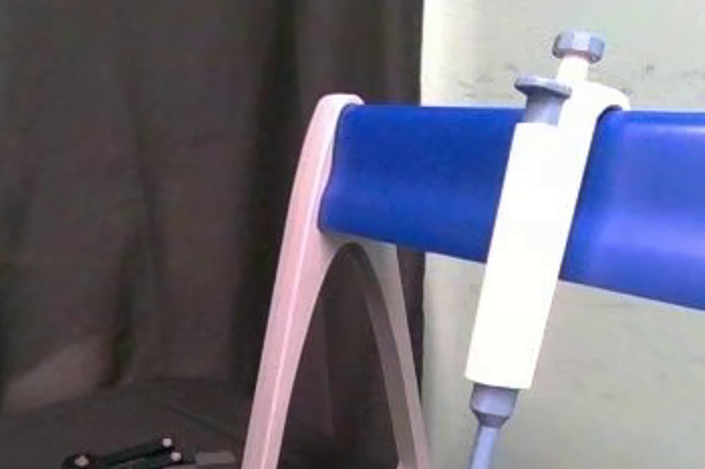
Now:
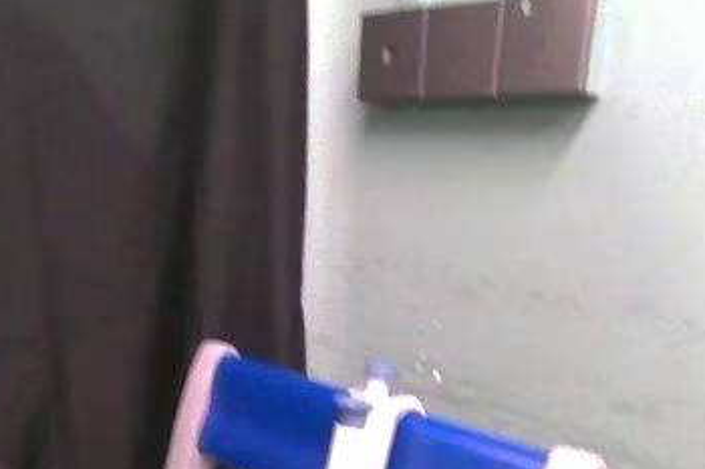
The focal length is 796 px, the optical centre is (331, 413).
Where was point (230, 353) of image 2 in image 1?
[354, 102]
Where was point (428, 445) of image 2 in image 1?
[645, 147]
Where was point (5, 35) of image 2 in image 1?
out of view
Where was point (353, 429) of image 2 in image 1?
[541, 126]
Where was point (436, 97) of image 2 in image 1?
out of view
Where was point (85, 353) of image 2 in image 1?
[179, 181]
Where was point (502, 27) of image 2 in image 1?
out of view
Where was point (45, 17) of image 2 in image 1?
out of view
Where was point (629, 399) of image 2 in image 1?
out of view
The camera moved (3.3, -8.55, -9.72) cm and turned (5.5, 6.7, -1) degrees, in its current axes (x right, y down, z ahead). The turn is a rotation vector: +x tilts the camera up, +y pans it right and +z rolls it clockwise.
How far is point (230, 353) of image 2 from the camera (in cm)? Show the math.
Same point in image 1: (354, 102)
Lens distortion: small
Without the rotation = (354, 102) rotated by (-5.5, -6.7, 1) degrees = (266, 186)
Shift in y = 186 - 353 = -167 px
Pixels from centre = 186 - 413 = -227 px
Depth = (focal length · move down - pixels from centre · move ahead) / shift = (796 · (-8.55) - (-227) · (-9.72)) / (-167) = (-6805.8 - 2206.44) / (-167) = -9012.24 / (-167) = 54.0 cm
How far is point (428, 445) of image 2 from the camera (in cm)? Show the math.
Same point in image 1: (645, 147)
Lens distortion: small
Without the rotation = (645, 147) rotated by (-5.5, -6.7, 1) degrees = (539, 242)
Shift in y = 242 - 445 = -203 px
Pixels from centre = 242 - 413 = -171 px
Depth = (focal length · move down - pixels from centre · move ahead) / shift = (796 · (-8.55) - (-171) · (-9.72)) / (-203) = (-6805.8 - 1662.12) / (-203) = -8467.92 / (-203) = 41.7 cm
